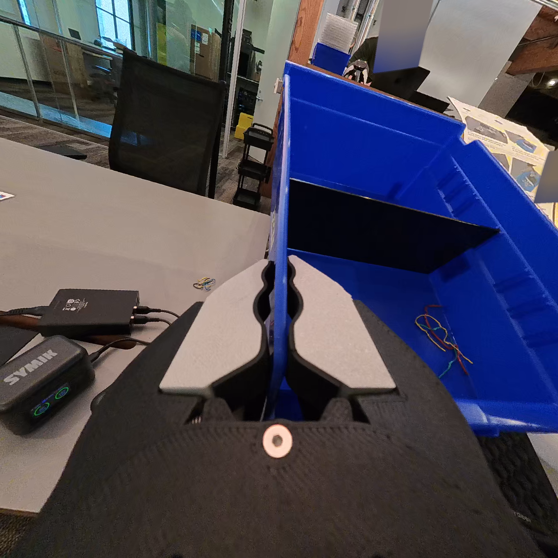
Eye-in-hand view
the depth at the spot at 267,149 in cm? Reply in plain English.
Roughly 205.4 centimetres.
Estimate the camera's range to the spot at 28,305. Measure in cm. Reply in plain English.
33.5 centimetres, roughly.
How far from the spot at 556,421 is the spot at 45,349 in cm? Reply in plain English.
~41.3 centimetres
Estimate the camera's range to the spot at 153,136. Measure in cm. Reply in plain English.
It's roughly 93.3 centimetres from the lens.
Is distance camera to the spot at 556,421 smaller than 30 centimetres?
yes
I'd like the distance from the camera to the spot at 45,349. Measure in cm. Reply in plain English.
I'd estimate 24.1 centimetres.
